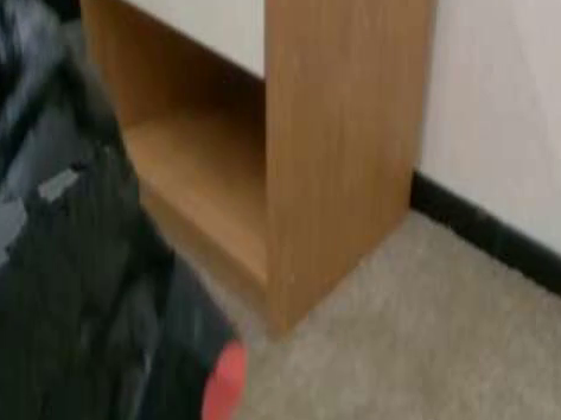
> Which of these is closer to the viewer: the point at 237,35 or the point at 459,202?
the point at 237,35
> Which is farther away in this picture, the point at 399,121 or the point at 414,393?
the point at 399,121
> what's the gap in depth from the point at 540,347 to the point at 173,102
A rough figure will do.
0.25 meters
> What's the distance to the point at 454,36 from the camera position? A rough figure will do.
0.81 meters
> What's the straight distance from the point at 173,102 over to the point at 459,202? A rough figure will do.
0.49 meters
